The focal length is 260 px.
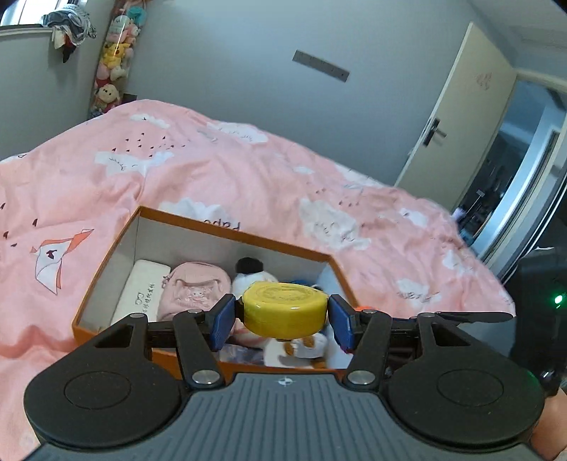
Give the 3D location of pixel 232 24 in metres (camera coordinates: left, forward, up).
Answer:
(0.371, 1.410, 1.506)

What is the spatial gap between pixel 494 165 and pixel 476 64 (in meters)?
3.02

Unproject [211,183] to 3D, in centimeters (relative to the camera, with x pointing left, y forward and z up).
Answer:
(14.5, 50.3, 10.4)

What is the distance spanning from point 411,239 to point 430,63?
1745 mm

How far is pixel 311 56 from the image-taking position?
1595 millimetres

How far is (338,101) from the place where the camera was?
5.871ft

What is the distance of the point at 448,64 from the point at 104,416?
2.50m

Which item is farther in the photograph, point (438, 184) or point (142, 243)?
point (438, 184)

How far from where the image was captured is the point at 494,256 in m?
1.67

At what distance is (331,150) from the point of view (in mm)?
1994

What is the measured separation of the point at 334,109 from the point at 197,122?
1.24 m

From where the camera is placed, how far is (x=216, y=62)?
61.91 inches

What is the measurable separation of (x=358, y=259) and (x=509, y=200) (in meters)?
3.36

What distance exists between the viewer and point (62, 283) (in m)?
0.24

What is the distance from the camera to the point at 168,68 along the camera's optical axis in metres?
1.54

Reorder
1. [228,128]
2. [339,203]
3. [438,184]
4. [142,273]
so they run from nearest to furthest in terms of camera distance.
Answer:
[142,273]
[339,203]
[228,128]
[438,184]

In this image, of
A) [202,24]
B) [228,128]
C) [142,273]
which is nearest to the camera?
[142,273]

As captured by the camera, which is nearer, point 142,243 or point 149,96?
point 142,243

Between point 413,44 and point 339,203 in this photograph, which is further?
point 413,44

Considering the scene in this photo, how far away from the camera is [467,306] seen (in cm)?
55.6

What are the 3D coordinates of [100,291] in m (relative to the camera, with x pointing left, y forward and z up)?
(0.176, 0.203, -0.053)

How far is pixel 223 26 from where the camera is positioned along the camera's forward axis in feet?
4.62

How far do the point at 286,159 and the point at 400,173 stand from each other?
149.5 cm
